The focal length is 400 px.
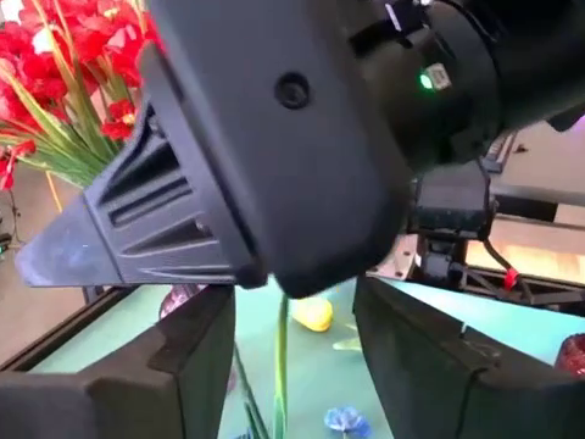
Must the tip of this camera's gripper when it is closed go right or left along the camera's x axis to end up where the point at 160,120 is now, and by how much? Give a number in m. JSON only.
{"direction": "left", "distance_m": 0.030}

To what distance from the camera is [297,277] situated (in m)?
0.062

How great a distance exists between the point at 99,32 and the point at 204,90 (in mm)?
213

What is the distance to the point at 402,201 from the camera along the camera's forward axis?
6.2 cm

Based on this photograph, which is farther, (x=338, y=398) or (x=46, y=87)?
(x=338, y=398)

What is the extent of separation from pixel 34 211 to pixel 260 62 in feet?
10.906

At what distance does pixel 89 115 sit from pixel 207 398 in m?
0.230

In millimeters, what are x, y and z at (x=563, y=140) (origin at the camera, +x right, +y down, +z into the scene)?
(532, -155, 815)

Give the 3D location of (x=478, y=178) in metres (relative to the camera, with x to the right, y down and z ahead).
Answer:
(0.195, -0.043, 0.430)

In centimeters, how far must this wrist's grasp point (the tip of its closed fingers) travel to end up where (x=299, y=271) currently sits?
5.0

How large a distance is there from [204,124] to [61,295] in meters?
2.225

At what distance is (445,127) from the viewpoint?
130 mm

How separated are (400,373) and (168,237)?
0.063 m

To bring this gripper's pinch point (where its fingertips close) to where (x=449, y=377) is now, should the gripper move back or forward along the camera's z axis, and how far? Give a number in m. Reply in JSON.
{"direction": "back", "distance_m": 0.045}

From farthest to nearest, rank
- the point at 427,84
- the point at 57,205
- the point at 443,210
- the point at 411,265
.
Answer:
the point at 57,205, the point at 411,265, the point at 443,210, the point at 427,84

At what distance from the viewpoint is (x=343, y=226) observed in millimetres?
61

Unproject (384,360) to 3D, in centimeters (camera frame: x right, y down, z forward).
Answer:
(2.0, 3.1, 8.8)

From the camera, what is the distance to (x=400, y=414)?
0.268ft

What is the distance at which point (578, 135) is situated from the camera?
0.843 metres

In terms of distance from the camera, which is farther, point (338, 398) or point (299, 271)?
point (338, 398)

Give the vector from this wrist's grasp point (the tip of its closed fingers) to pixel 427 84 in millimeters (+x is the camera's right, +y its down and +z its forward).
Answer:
(40, -62, 15)

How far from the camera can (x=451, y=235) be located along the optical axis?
0.457 meters

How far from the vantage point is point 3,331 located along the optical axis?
168.9 cm

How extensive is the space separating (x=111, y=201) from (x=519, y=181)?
68.3 centimetres

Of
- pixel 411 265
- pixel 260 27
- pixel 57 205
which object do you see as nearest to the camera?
pixel 260 27

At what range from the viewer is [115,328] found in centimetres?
45.1

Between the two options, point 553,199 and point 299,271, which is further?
point 553,199
